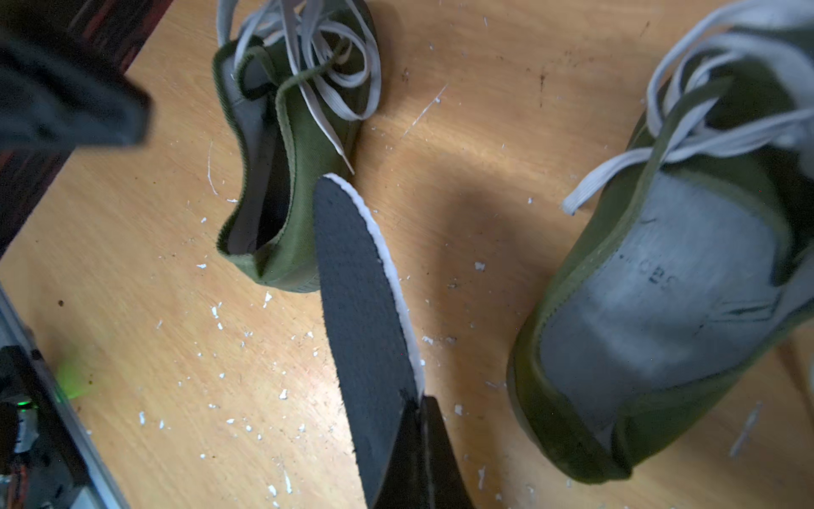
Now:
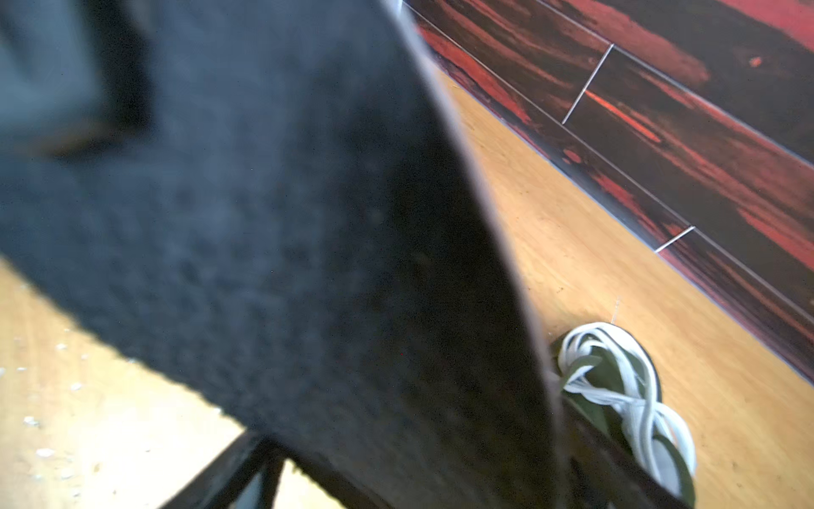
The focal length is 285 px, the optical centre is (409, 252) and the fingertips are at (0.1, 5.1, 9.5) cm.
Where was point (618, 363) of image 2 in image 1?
[771, 66]
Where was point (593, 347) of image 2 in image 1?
[713, 70]
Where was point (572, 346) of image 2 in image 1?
[670, 91]
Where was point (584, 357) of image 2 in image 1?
[694, 93]
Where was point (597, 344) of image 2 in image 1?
[719, 62]
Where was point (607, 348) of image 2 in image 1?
[742, 56]
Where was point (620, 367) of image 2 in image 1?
[776, 72]
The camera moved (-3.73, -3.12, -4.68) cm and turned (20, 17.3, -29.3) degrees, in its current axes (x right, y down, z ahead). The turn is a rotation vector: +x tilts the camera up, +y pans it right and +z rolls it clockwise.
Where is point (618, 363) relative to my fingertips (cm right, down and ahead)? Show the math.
Same point in image 1: (771, 66)
Lens distortion: small, but non-square pixels can throw off triangulation
Depth ≈ 22.0 cm
Right of the camera ≈ 16.1 cm
Down from the camera ≈ 8.0 cm
Offset = (right, down, depth) - fingertips = (16.1, 8.0, 22.0) - (0.1, 5.1, 9.5) = (16.0, 2.9, 12.5) cm
If I closed now, would that point be between the fingertips? no
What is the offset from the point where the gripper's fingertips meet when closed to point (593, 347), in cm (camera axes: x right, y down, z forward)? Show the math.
Same point in image 1: (713, 70)
Lens distortion: small, but non-square pixels can throw off triangulation
Depth ≈ 22.9 cm
Right of the camera ≈ 14.8 cm
Down from the camera ≈ 7.1 cm
Offset = (right, down, depth) - fingertips = (14.8, 7.1, 22.9) - (0.1, 5.1, 9.5) = (14.7, 2.0, 13.4) cm
If I closed now, would that point be between the fingertips? no
